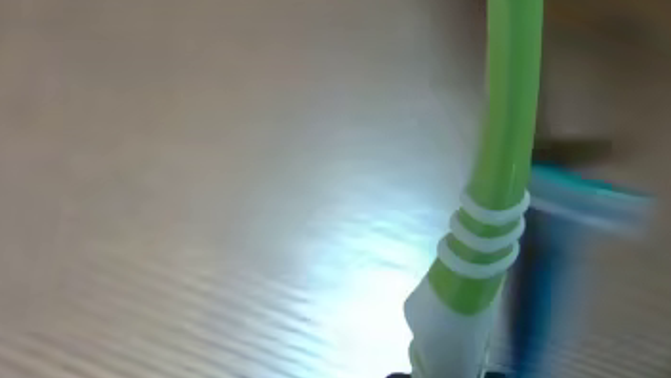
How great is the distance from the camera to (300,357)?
21.6 centimetres

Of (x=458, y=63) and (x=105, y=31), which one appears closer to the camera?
(x=458, y=63)

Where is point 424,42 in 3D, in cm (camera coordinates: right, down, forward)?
(2.6, -4.2, 17.7)

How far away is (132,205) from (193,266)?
28 millimetres

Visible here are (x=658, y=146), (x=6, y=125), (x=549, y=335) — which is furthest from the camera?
(x=6, y=125)

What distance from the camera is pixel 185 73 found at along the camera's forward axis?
19.6 cm

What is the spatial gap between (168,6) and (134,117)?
0.036 m

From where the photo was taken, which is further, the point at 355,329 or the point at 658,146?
the point at 355,329

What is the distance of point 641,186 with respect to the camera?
0.174 meters

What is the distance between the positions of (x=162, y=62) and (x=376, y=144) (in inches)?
2.71

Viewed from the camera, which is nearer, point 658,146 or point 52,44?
point 658,146

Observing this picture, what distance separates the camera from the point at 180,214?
0.690ft

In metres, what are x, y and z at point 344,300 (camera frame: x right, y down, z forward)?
(0.004, 0.037, 0.206)

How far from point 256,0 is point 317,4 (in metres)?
0.018

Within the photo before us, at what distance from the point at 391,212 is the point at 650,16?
0.095 m

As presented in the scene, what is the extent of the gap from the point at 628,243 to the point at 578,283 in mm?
20

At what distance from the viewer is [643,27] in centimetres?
16.2

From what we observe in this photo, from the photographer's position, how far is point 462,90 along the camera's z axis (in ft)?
0.585

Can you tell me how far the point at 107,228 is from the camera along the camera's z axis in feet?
0.714

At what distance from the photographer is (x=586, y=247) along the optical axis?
18.3 centimetres

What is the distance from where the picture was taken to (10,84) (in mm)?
210

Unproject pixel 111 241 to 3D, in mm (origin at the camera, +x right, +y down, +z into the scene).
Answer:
(-73, 17, 219)

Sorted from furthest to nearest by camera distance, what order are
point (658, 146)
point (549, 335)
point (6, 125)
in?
1. point (6, 125)
2. point (549, 335)
3. point (658, 146)
